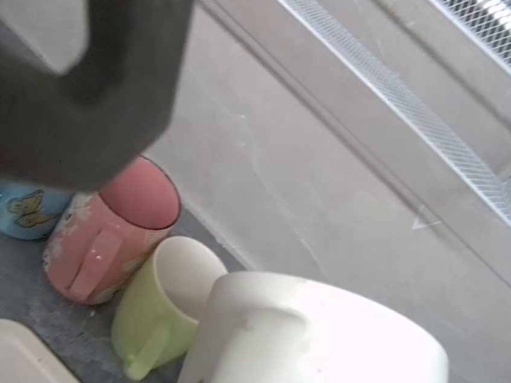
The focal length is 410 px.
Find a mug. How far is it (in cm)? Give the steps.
Position in the image: (164, 297)
Edge pixels: (129, 377), (195, 240)
Size in the image = sqrt((195 - 129)^2 + (377 - 240)^2) = 152 px
Real size: about 12.0 cm
Depth = focal length * real size / size in the image = 410 * 12.0 / 152 = 32.4 cm
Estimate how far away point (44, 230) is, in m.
0.386
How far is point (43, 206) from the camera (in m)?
0.363
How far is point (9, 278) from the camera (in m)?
0.363
